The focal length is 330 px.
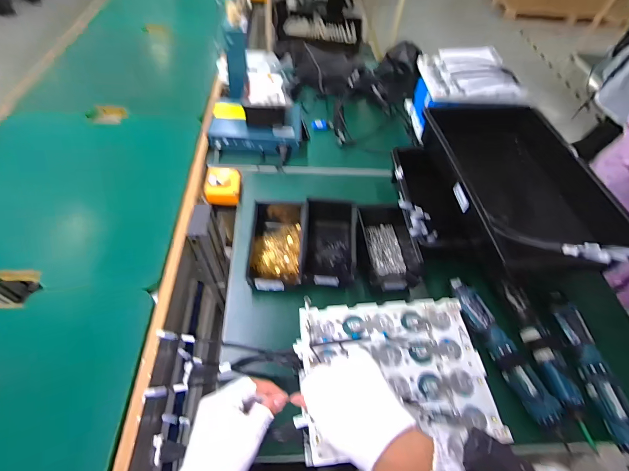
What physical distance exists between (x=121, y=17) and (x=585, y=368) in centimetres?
187.3

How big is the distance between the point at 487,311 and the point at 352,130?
2.283 feet

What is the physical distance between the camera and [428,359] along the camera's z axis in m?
0.441

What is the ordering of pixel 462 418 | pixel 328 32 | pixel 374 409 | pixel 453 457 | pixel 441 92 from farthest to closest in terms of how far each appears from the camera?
pixel 328 32, pixel 441 92, pixel 462 418, pixel 374 409, pixel 453 457

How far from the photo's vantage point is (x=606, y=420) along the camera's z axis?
1.761 feet

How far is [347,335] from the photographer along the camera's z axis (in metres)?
0.453

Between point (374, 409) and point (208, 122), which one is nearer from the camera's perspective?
point (374, 409)

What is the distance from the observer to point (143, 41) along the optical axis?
1476mm

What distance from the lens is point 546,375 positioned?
56.0cm

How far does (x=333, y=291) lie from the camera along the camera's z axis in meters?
0.647

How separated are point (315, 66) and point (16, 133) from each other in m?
0.792

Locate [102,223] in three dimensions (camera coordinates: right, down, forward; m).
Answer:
(-0.597, -0.035, 0.913)

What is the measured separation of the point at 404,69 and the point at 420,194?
1.666 ft

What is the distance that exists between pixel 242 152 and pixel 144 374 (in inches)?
21.40

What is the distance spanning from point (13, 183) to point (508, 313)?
3.679ft

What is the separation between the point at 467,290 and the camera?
2.089ft

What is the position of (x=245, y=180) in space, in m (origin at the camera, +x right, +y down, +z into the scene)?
(-0.172, -0.138, 0.812)

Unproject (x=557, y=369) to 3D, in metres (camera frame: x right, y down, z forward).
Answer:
(0.411, 0.226, 0.560)

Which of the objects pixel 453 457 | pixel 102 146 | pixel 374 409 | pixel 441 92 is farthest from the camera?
pixel 102 146

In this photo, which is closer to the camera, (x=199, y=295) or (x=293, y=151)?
(x=293, y=151)

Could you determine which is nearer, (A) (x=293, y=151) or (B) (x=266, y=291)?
(B) (x=266, y=291)

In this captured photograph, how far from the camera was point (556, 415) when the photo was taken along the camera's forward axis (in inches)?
20.66

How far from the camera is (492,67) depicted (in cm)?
88.0
